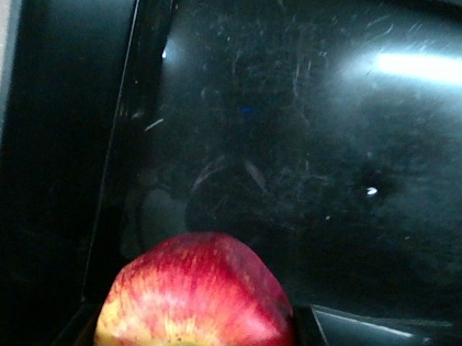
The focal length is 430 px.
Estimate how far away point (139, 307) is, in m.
0.13
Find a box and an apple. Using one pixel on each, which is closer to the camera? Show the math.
Box: at (57, 129), depth ≈ 17.9 cm
Apple: at (194, 335), depth ≈ 12.6 cm
Depths: 12.6 < 17.9
Closer to the camera: apple
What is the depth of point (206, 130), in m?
0.24
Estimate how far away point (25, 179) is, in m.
0.17
